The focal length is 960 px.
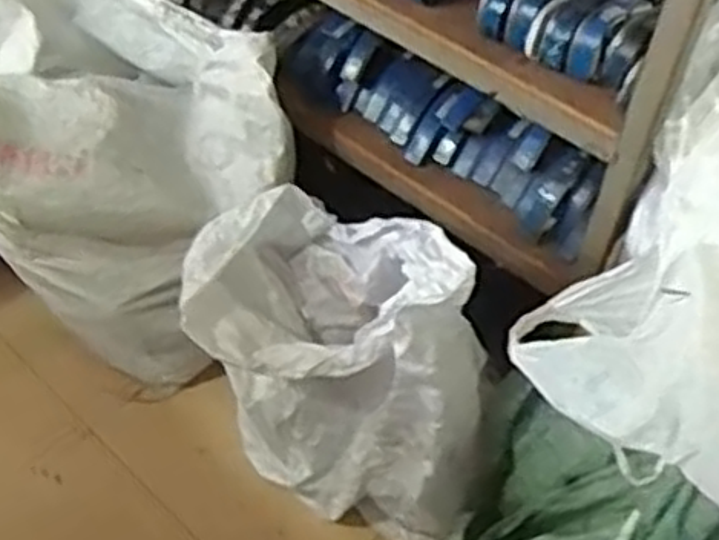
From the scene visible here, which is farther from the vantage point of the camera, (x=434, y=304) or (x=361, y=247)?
(x=361, y=247)

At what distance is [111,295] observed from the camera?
1.658m

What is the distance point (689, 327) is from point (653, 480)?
250 millimetres

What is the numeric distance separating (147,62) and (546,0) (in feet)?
2.754

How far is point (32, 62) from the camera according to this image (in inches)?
67.40

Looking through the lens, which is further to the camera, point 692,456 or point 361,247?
point 361,247

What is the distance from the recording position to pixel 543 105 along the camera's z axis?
51.42 inches

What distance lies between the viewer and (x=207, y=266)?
1.449 meters

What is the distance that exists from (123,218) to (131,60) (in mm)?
369

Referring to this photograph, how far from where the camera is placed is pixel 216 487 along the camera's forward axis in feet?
5.367

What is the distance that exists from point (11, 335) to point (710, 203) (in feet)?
4.334

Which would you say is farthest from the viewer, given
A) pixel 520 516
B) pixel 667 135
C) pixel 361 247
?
pixel 361 247

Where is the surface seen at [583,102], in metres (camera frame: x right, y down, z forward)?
(0.287, -0.217, 1.259)

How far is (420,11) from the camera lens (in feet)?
4.426

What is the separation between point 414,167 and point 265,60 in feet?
0.960

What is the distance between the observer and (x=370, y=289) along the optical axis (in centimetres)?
144.8

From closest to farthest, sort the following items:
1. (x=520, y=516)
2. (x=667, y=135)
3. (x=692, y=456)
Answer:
(x=692, y=456), (x=667, y=135), (x=520, y=516)

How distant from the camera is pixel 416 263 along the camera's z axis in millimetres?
1245

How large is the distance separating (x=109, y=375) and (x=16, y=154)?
46.4 centimetres

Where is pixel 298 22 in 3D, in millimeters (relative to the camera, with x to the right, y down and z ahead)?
(-109, -437, 1681)

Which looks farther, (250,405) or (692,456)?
(250,405)

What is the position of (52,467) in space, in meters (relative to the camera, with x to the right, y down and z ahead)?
(-0.530, 0.340, 1.633)

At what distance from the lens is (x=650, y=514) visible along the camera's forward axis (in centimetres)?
110.7
